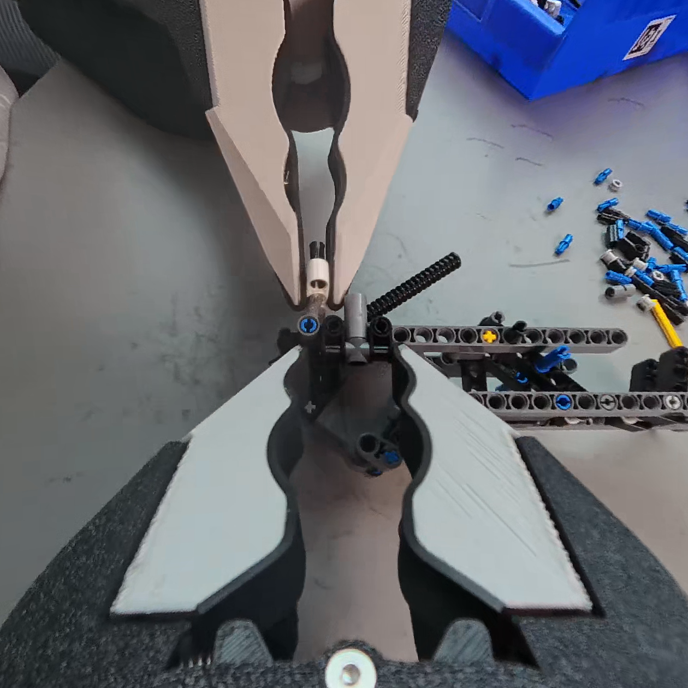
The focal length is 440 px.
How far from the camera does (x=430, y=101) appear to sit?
0.345 metres

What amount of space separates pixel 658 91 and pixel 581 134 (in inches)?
5.26

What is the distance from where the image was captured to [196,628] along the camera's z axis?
58 millimetres

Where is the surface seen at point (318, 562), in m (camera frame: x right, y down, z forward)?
(-0.010, 0.086, 0.162)

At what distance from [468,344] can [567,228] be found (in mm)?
191

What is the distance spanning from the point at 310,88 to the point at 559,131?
0.811ft

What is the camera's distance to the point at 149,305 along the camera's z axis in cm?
21.2

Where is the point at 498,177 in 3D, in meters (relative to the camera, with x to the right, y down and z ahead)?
(0.105, -0.109, 0.311)

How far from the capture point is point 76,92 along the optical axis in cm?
28.1

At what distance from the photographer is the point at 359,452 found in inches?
5.37

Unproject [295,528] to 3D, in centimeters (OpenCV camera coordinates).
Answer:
(-0.8, 3.3, 7.3)

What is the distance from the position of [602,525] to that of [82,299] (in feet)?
0.716

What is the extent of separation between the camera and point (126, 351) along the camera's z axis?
19.7 centimetres

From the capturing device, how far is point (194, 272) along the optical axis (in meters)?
0.226

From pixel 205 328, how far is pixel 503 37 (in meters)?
0.321

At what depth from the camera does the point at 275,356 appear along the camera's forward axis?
0.682ft

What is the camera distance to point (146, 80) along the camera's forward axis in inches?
10.72
